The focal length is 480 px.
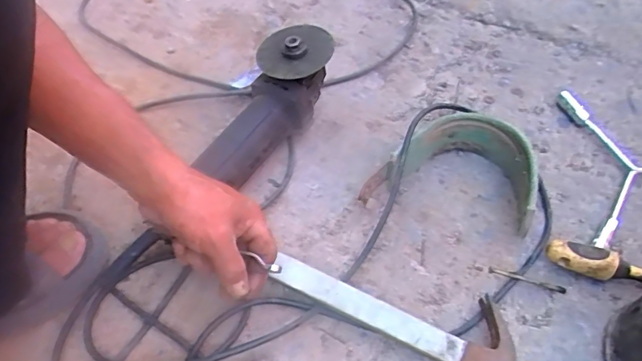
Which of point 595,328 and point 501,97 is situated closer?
point 595,328

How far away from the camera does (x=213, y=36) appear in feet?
2.326

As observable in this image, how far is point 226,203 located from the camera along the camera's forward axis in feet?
1.330

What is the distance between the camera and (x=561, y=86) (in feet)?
2.212

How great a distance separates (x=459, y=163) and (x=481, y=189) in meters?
0.043

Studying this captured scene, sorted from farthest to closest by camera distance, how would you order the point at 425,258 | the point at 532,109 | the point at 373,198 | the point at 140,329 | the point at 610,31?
the point at 610,31 → the point at 532,109 → the point at 373,198 → the point at 425,258 → the point at 140,329

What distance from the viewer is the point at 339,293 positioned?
46.9cm

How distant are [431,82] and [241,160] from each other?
1.021ft

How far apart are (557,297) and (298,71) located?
1.208 feet

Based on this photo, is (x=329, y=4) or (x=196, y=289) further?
(x=329, y=4)

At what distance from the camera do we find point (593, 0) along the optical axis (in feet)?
2.553

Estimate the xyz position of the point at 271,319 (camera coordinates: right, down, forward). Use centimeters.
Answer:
(-5.0, 14.0, 48.4)

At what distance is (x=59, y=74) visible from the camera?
1.258 feet

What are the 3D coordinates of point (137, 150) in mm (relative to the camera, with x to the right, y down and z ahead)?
(-150, -24, 392)

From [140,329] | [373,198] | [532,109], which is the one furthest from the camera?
[532,109]

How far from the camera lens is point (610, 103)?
666mm

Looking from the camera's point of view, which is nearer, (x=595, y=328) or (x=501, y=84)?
(x=595, y=328)

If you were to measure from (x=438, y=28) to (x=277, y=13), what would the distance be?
25.7cm

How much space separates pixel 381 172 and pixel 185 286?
9.83 inches

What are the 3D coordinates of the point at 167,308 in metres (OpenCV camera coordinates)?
(-0.155, 0.129, 0.484)

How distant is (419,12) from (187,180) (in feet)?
1.753

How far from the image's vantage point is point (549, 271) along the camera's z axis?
1.709 feet

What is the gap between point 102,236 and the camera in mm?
514
